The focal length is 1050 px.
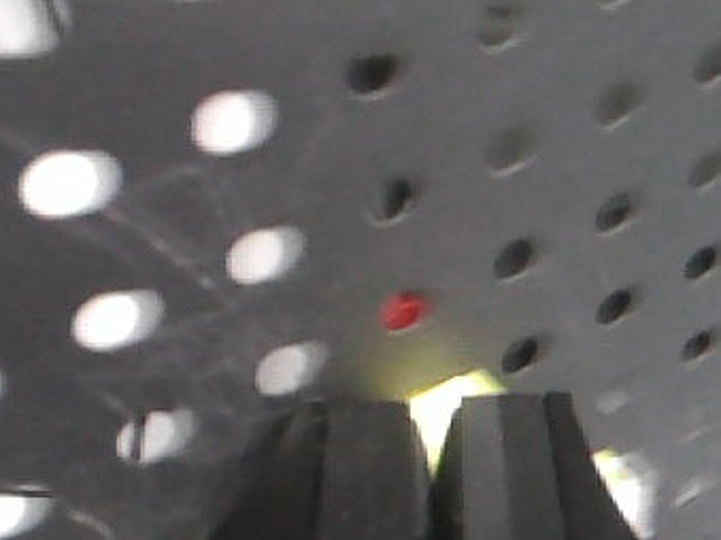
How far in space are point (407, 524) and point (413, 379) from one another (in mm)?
42

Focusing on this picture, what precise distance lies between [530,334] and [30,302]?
65 mm

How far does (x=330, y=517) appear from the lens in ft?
0.30

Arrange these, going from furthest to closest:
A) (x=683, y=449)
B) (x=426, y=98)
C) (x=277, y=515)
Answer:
(x=683, y=449), (x=426, y=98), (x=277, y=515)

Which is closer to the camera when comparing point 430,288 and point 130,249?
point 130,249

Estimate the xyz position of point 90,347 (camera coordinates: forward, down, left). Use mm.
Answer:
(109, 8, 27)

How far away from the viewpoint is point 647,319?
0.15 meters

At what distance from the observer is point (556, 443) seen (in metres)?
0.10

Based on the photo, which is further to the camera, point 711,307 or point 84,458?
point 711,307

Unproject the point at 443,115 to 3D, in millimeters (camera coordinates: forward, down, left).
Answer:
(115, -17, -9)

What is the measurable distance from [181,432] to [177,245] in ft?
0.08

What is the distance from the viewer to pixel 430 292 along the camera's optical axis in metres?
0.13

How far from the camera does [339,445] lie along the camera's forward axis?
4.05 inches

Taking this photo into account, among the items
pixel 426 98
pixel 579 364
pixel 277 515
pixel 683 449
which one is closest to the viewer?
pixel 277 515

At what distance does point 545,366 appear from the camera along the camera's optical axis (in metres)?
0.14

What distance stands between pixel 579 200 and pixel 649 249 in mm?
18

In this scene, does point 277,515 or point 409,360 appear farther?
point 409,360

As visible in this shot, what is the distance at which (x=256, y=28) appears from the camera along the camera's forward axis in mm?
102

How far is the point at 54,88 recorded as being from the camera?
0.314 feet

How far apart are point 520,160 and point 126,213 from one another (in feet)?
0.15

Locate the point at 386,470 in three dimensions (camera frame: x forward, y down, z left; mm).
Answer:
(99, 19, -2)

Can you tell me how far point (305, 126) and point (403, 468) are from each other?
0.118 feet

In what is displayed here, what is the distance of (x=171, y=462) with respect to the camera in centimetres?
12.0
